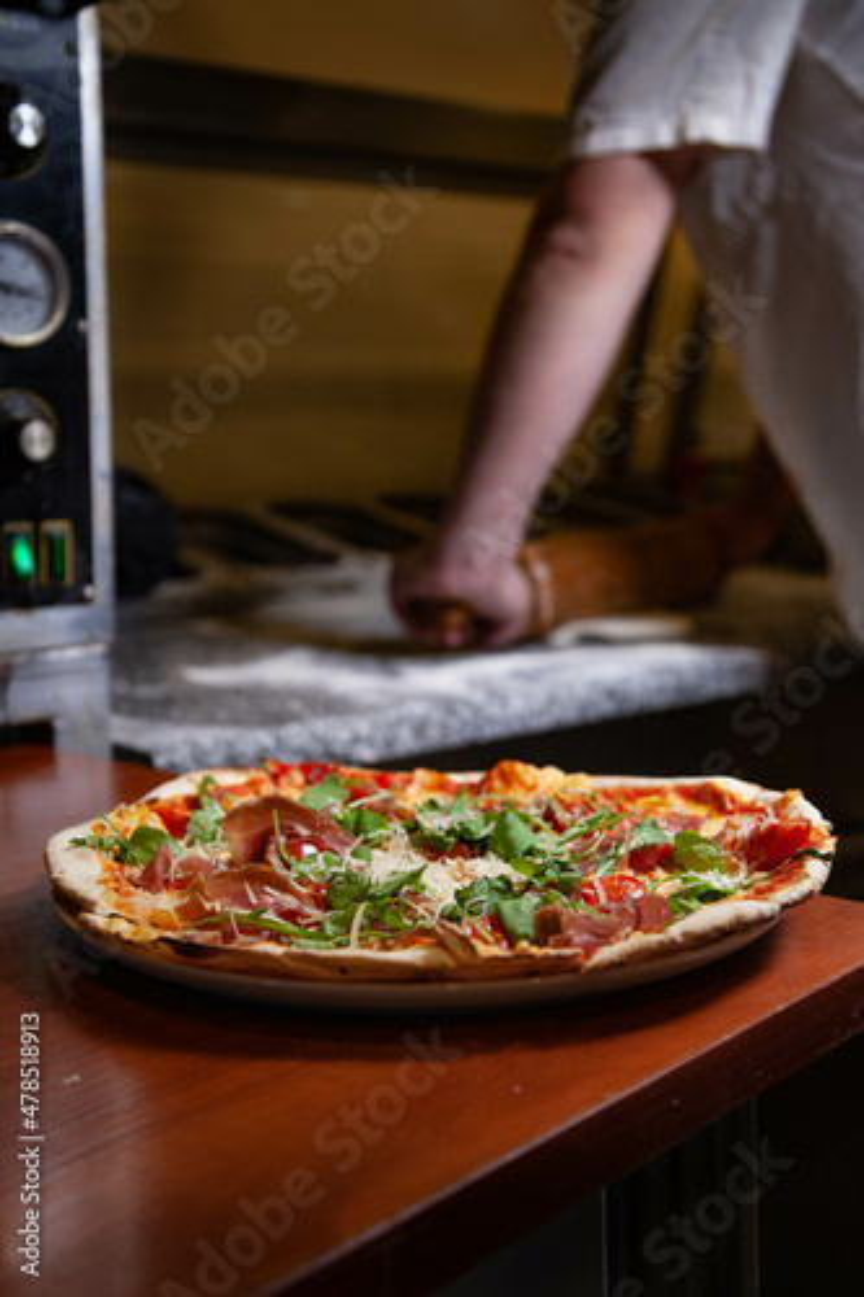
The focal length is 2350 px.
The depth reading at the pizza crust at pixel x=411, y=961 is 88.8 centimetres.
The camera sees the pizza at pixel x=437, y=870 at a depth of 98.0 centimetres.
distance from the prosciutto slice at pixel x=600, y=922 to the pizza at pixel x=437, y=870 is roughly 9.2 centimetres
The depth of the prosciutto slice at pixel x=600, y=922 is 91.6 centimetres.
